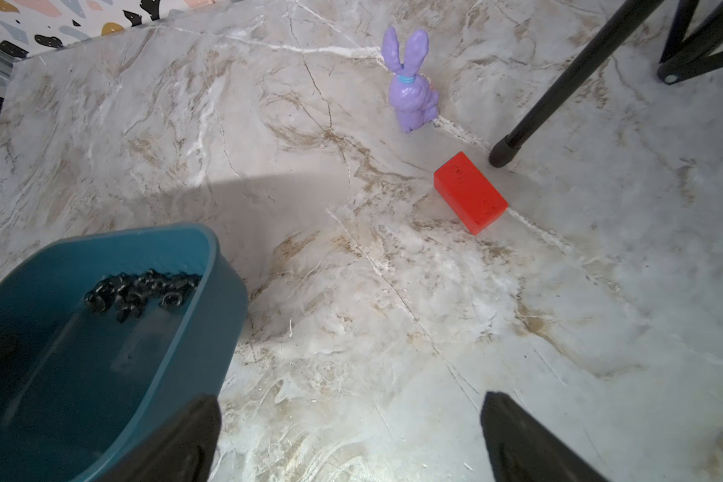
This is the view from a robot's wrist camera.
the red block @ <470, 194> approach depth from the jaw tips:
15.4 cm
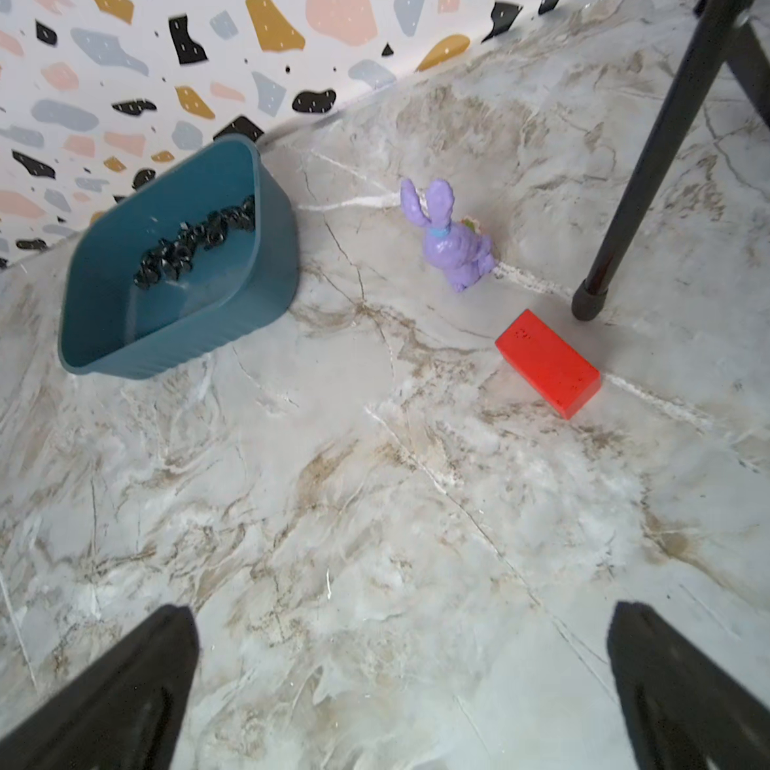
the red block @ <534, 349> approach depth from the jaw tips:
17.4 cm
